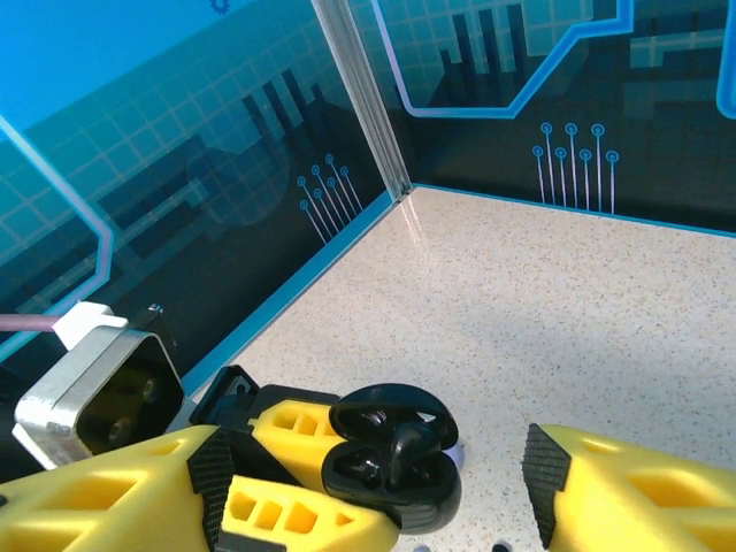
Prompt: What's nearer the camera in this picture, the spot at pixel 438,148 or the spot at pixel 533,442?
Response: Pretty sure it's the spot at pixel 533,442.

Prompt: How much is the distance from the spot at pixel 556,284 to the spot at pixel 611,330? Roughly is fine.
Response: Estimated: 10 cm.

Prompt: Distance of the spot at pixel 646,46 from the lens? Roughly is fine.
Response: The spot at pixel 646,46 sits about 50 cm away.

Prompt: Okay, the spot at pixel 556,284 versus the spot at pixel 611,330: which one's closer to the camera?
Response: Should be the spot at pixel 611,330.

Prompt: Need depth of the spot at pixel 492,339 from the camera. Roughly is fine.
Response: 57 cm, roughly.

